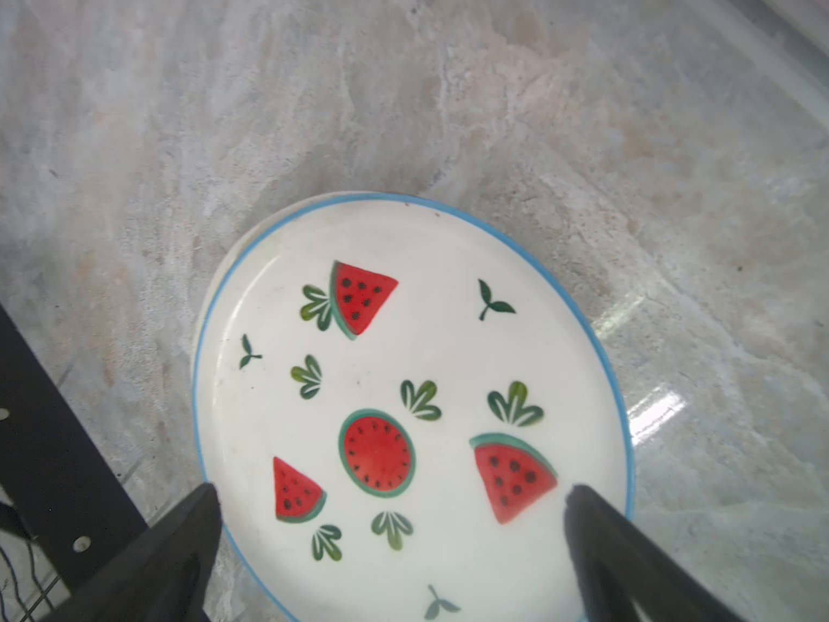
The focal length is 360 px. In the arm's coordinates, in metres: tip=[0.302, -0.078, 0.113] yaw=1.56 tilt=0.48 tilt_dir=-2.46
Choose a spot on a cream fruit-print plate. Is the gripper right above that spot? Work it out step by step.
Cream fruit-print plate: at (408, 402)
Where the gripper would land: (440, 399)
Gap right in the image ≈ -0.015 m
Gap up in the image ≈ -0.003 m
Image right, in the arm's axes = (cos(yaw), sin(yaw)) = (cos(1.56), sin(1.56)) = (0.011, 1.000)
Image up, in the arm's axes = (-sin(yaw), cos(yaw)) = (-1.000, 0.011)
Move = gap right · image right + gap up · image up = -0.015 · (0.011, 1.000) + (-0.003) · (-1.000, 0.011) = (0.003, -0.015) m
Goal = tip + move = (0.302, -0.078) + (0.003, -0.015) = (0.305, -0.093) m
Distance to move = √(0.003² + (-0.015)²) = 0.015 m
Lined up (within 0.02 m)? 0.015 < 0.02, so yes
